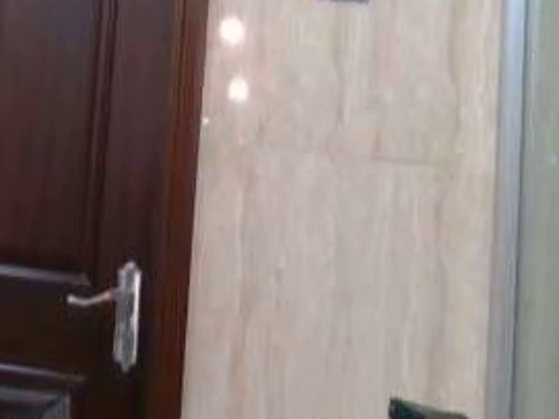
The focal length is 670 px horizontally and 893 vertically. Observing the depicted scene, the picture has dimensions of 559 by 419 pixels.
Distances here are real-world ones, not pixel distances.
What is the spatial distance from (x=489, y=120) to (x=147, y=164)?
0.575 m

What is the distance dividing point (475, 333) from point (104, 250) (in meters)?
0.627

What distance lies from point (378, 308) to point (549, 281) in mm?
256

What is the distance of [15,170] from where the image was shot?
1172 mm

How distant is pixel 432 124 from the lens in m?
1.119

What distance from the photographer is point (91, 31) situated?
1.195 meters

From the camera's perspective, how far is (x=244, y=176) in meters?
1.097

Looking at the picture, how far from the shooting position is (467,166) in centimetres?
111.8

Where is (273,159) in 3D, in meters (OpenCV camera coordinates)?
(-0.014, -0.061, 1.101)

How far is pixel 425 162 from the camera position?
3.656 feet

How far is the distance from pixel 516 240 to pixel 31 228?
815mm

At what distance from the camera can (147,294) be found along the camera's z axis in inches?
45.76

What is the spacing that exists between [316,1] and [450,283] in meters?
0.404

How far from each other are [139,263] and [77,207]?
0.445ft

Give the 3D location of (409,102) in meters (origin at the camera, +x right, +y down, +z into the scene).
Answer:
(0.205, -0.131, 1.119)

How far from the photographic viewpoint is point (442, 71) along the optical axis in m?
1.126

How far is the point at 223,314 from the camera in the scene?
108.1 centimetres

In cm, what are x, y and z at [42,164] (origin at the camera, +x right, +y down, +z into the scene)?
(-43.1, -6.2, 117.5)
